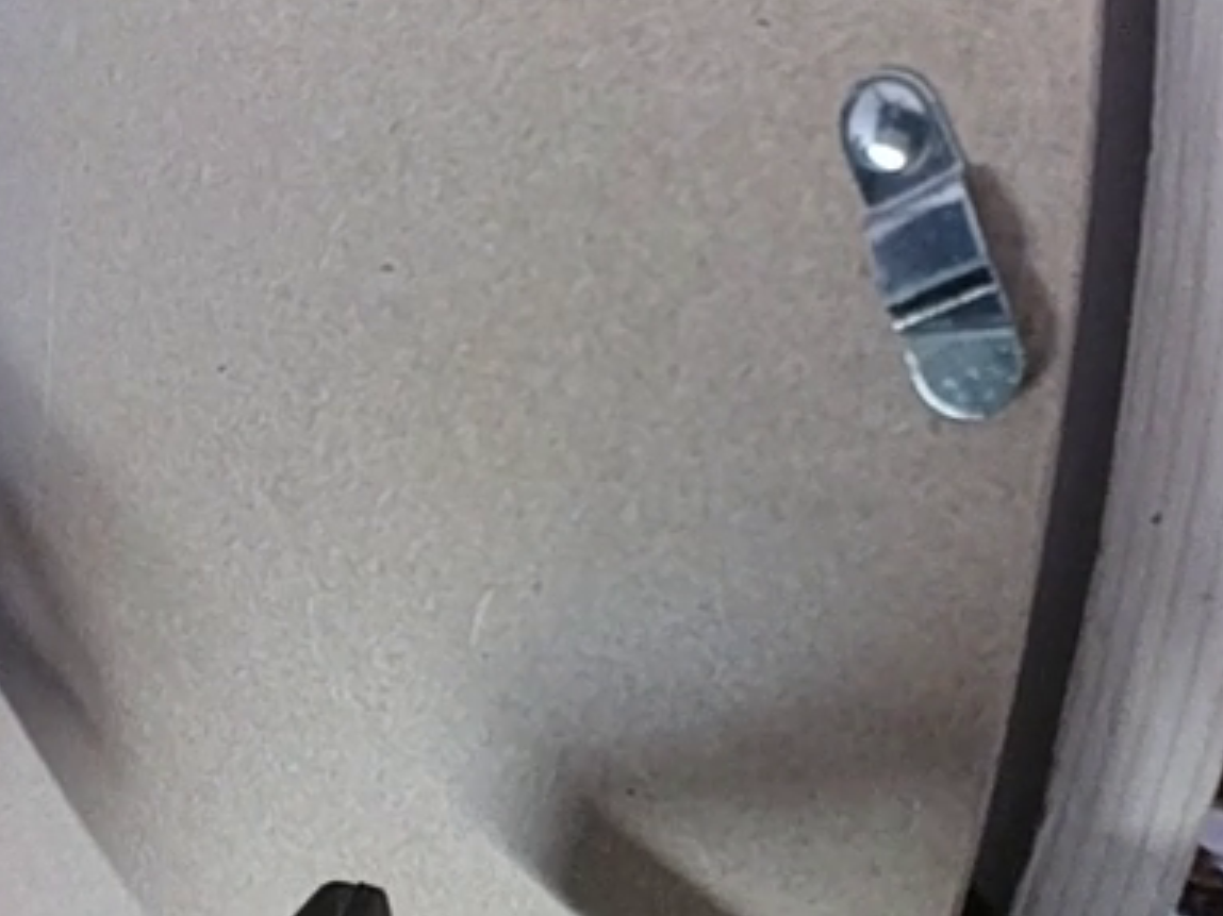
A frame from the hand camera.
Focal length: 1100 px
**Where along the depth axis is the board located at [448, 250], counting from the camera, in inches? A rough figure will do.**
The depth is 4 inches.

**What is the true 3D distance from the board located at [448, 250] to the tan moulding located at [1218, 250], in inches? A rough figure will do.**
That's roughly 3 inches.

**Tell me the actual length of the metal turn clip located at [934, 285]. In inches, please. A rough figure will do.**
I'd put the metal turn clip located at [934, 285] at 1 inch.

